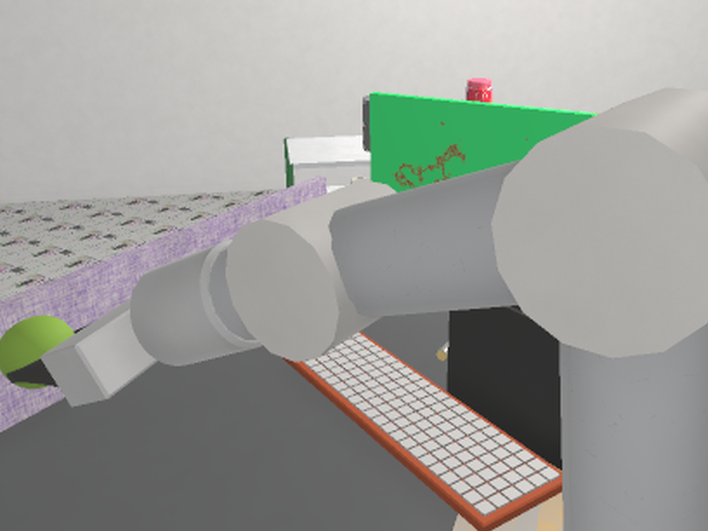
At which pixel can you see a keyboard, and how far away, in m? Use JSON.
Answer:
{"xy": [432, 434], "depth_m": 0.872}

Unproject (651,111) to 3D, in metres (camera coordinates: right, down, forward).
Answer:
(0.102, -0.052, 0.248)

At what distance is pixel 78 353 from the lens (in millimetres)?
452

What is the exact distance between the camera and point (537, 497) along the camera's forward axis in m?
0.772

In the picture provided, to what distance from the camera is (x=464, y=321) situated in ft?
2.970

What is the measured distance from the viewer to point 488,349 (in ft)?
2.891

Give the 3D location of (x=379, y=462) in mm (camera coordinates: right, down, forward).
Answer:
(30, 231, 856)

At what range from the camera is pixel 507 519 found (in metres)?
0.753

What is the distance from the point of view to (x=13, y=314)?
914mm

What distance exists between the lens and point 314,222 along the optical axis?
0.377 metres

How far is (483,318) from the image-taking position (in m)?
0.875
